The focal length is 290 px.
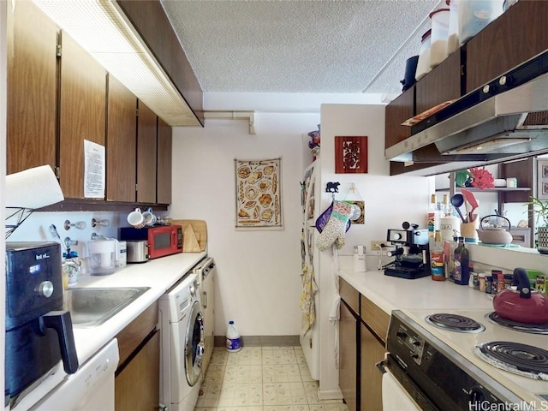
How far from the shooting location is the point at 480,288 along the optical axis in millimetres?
1536

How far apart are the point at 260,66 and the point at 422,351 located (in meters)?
2.23

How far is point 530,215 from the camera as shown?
2.05 m

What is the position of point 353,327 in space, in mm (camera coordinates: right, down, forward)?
(483, 744, 1773)

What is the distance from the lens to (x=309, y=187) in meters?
2.38

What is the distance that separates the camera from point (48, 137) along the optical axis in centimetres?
125

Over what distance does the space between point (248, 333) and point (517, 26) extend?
2984 millimetres

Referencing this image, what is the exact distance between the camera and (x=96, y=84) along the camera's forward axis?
162 centimetres

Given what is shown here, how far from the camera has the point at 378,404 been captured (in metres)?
1.40

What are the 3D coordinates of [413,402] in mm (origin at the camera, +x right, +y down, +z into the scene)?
(476, 672, 995)

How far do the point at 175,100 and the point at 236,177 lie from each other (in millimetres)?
996

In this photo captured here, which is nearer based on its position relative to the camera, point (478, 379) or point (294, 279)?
point (478, 379)

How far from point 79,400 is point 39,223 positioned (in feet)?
3.86

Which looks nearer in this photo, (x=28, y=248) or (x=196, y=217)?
(x=28, y=248)

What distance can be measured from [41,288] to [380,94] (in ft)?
10.4

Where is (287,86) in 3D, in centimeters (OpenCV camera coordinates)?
(13, -114, 278)

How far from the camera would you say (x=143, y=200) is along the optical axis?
89.1 inches

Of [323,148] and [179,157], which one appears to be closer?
[323,148]

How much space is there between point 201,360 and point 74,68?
6.53 ft

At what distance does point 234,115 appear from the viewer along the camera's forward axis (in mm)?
2900

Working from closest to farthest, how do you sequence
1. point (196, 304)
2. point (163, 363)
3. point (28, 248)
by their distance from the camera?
point (28, 248), point (163, 363), point (196, 304)

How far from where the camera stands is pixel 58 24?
4.31ft

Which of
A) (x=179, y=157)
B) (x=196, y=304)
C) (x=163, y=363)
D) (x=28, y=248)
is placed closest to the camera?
(x=28, y=248)
